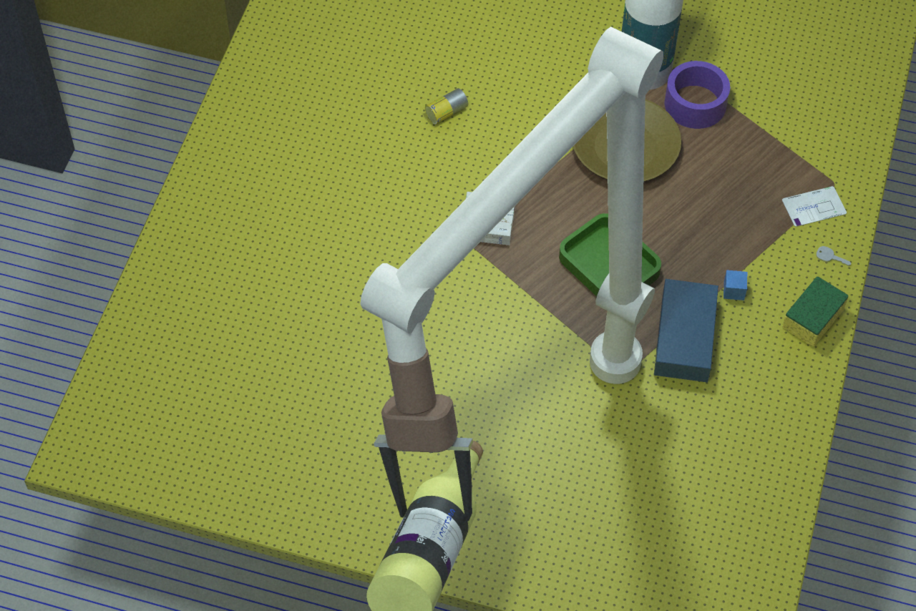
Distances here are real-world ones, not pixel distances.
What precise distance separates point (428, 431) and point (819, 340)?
83.8cm

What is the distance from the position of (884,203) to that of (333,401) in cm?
148.8

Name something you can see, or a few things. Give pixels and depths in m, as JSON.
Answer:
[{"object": "sponge", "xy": [815, 311], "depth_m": 2.683}]

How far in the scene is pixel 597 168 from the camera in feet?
9.337

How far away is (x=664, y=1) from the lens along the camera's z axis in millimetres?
2776

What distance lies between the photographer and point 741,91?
295.2 centimetres

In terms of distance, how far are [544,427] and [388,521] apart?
263 mm

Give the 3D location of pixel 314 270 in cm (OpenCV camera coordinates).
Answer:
(-21.4, -5.2, 276.2)

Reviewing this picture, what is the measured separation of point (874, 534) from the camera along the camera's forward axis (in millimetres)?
3280

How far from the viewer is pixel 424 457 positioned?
102.14 inches

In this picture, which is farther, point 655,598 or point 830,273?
point 830,273

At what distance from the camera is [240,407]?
263.5 centimetres

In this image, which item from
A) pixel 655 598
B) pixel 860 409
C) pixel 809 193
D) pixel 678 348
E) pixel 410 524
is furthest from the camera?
pixel 860 409

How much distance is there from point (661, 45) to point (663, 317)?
1.512 ft

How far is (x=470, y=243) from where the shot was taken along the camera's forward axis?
78.92 inches

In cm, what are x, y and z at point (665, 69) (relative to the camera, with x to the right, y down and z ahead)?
(32.7, -37.3, 292.4)

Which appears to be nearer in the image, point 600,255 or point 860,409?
point 600,255

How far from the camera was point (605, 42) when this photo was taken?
6.432 feet
